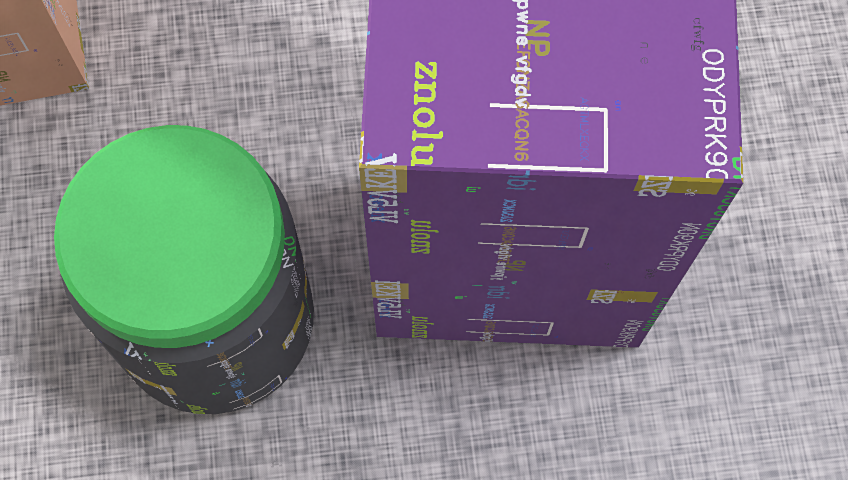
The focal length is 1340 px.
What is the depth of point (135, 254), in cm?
39.8
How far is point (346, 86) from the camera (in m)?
0.530
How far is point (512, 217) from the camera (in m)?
0.368
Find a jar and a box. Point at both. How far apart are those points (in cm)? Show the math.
Jar: pixel (186, 268), depth ~ 39.7 cm
Box: pixel (543, 163), depth ~ 33.8 cm
Difference across the image ~ 10.4 cm
Depth difference = 39.7 - 33.8 = 5.9 cm
Straight-line distance = sqrt(difference across the image**2 + depth difference**2) = sqrt(10.4**2 + 5.9**2) = 12.0 cm
